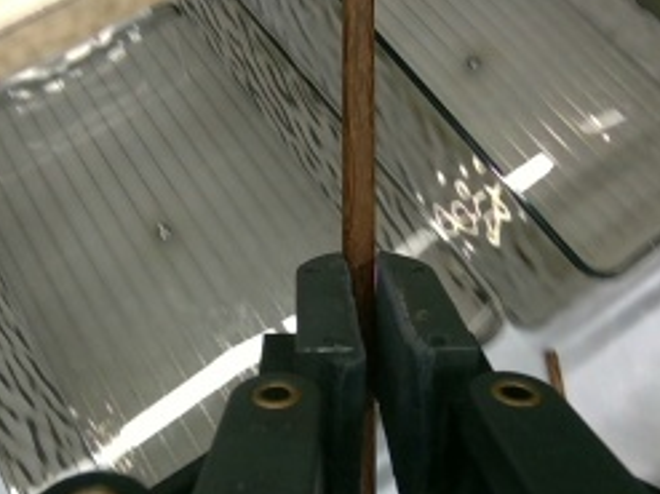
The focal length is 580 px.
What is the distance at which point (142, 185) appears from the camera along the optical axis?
28.5cm

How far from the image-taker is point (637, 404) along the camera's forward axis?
24.7cm

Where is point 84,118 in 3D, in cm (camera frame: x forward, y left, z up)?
(30.1, 12.9, 6.7)

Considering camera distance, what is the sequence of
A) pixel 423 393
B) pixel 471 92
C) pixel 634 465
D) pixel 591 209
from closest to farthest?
1. pixel 423 393
2. pixel 634 465
3. pixel 591 209
4. pixel 471 92

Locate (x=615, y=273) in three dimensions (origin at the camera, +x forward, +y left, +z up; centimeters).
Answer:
(19.1, -9.3, -0.9)

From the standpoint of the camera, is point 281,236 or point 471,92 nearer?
point 281,236

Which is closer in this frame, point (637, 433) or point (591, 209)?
point (637, 433)

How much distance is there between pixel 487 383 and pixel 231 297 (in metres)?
0.200

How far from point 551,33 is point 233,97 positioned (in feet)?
0.581

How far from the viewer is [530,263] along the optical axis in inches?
8.49

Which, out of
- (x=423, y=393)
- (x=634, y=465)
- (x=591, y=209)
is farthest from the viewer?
(x=591, y=209)

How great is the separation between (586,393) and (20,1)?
0.322 meters

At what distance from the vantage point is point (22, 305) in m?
0.261

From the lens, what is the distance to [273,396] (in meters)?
0.072

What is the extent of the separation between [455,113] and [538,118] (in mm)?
42

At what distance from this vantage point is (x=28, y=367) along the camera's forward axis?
0.229 meters

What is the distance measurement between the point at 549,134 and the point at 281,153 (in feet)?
0.444

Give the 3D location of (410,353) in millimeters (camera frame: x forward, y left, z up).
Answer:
(78, -11, -14)

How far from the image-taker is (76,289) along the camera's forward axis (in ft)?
0.866

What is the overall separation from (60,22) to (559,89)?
26.5 centimetres

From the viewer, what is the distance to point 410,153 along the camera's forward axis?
251 millimetres

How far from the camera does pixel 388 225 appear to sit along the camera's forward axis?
275 millimetres

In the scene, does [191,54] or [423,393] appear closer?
[423,393]
